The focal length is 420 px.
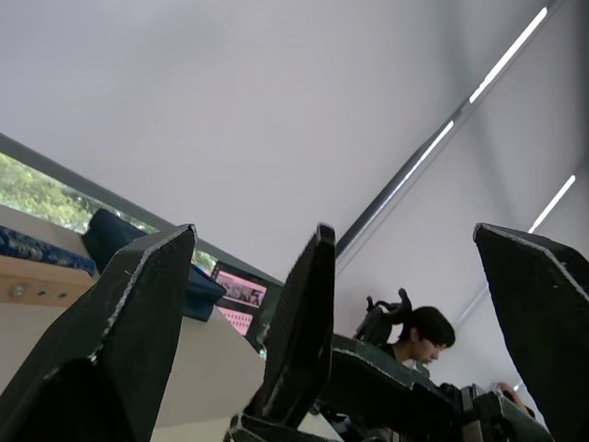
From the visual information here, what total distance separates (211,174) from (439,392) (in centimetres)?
75.1

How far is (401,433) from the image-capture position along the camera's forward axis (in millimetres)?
165

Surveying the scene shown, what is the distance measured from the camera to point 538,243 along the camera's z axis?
0.08m

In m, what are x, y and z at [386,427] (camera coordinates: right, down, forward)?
(0.038, 0.084, 0.169)

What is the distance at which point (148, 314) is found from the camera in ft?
0.24

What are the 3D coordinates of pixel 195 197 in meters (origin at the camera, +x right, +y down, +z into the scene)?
(-0.202, -0.048, 0.857)

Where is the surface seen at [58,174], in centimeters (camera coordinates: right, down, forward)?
(-35.0, -6.9, 61.8)

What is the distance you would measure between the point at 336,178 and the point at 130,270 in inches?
41.48

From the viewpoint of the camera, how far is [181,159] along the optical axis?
791 mm

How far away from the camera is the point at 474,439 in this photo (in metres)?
0.14

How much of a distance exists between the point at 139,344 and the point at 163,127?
2.357ft

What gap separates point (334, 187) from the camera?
112.6 cm

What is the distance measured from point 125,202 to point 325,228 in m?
0.68

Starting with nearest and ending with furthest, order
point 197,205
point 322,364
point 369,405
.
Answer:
point 322,364, point 369,405, point 197,205

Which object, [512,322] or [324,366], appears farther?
[324,366]

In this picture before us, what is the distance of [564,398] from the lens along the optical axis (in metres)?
0.07

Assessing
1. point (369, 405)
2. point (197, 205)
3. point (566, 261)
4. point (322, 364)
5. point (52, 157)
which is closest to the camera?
point (566, 261)

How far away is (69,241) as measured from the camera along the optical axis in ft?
2.05

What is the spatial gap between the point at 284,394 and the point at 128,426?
2.49 inches

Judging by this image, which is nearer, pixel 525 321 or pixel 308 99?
pixel 525 321

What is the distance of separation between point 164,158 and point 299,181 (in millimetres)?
372

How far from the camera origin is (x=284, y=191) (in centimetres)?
102.5
